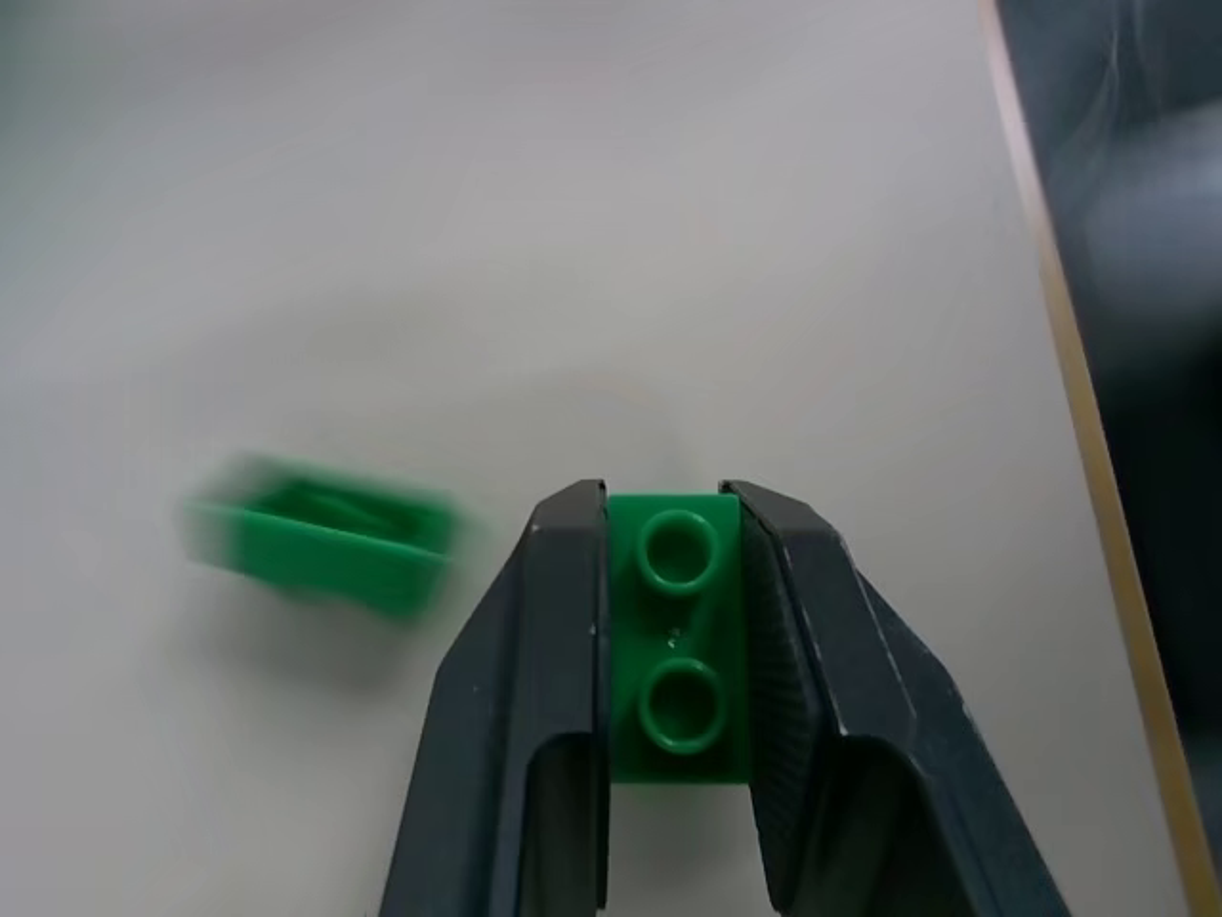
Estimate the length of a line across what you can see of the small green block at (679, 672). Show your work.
Actual size ≈ 3.1 cm
Edges: (679, 495), (679, 782)
Apparent size = 782 - 495 = 287 px
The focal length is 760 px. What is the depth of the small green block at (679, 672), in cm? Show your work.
Distance = focal length × actual size / apparent size = 760 × 3.1 / 287 = 8.2 cm
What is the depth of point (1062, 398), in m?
0.12
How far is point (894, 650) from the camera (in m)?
0.07
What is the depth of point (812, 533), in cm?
8.0
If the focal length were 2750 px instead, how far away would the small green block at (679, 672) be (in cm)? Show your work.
Distance = focal length × actual size / apparent size = 2750 × 3.1 / 287 = 29.7 cm
